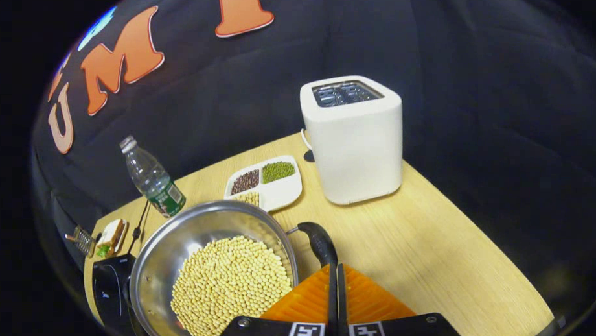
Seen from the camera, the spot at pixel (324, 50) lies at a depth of 50.3 cm.
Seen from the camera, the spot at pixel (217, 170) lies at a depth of 50.6 cm.
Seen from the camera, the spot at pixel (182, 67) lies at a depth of 44.3 cm.
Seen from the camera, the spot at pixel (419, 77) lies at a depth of 53.4 cm.
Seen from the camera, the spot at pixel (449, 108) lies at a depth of 48.0 cm.
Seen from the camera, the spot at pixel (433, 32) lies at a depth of 38.9 cm.
